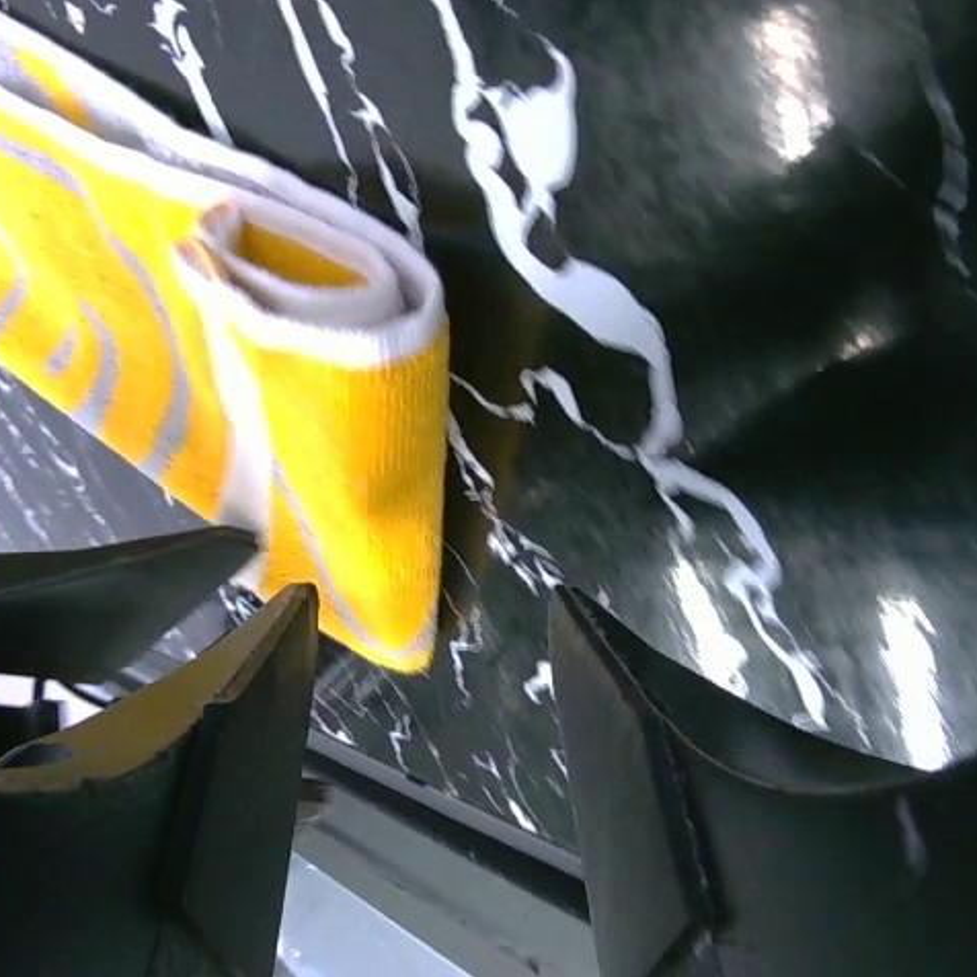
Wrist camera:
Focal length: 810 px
### What's the range from the camera to the yellow towel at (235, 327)?
(a) 14.3 cm
(b) 27.2 cm
a

### For alignment with the yellow towel, what lateral step should the arm take?
(a) 3.5 cm left
(b) 3.5 cm right
a

